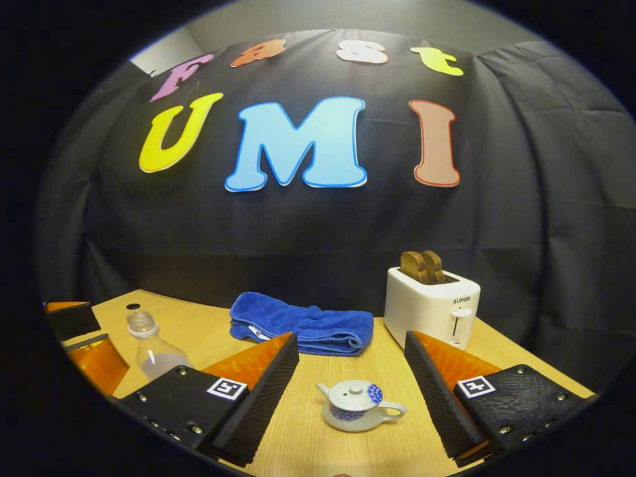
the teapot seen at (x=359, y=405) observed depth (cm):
15.5
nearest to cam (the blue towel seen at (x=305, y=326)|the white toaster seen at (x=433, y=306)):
white toaster
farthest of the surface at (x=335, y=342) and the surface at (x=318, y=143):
surface at (x=318, y=143)
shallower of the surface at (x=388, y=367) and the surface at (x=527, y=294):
surface at (x=388, y=367)
